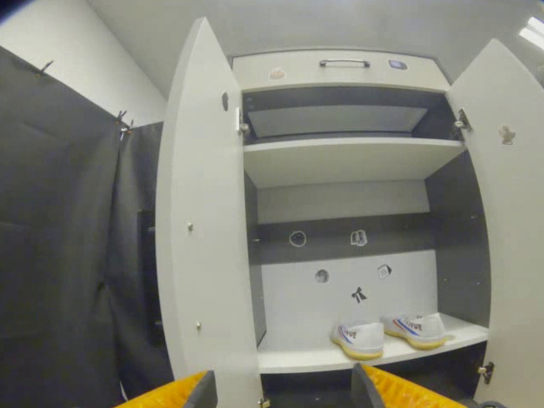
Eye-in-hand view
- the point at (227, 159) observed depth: 40.9cm
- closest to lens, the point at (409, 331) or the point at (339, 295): The point at (409, 331)
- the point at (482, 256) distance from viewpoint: 43.8cm
